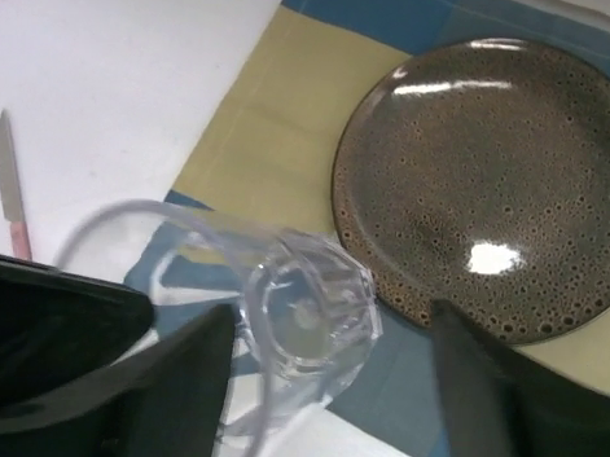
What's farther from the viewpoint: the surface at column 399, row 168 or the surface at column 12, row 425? Probably the surface at column 399, row 168.
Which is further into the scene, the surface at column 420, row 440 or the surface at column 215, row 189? I'd go with the surface at column 215, row 189.
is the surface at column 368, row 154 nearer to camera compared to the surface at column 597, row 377 no
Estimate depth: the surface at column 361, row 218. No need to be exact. Looks like 40 cm.
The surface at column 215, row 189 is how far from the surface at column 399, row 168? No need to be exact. About 16 cm, straight-line.
